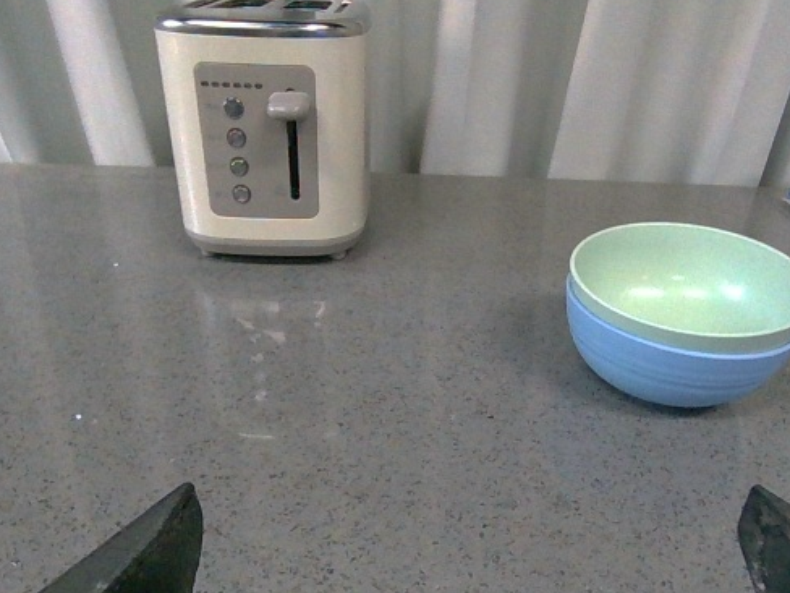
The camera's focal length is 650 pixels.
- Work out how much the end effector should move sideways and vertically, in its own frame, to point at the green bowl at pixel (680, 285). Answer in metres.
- Move 0.174 m right and 0.094 m down.
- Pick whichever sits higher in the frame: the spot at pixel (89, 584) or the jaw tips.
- The jaw tips are higher in the frame.
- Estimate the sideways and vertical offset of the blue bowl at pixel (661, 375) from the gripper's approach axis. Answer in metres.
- Move 0.126 m right and 0.101 m down.
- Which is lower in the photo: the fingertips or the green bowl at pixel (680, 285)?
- In the photo, the fingertips appear lower than the green bowl at pixel (680, 285).
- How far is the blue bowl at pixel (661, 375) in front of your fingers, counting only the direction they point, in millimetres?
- Something like 215 mm.
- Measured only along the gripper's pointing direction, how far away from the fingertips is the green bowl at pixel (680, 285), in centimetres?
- About 31.9 cm.
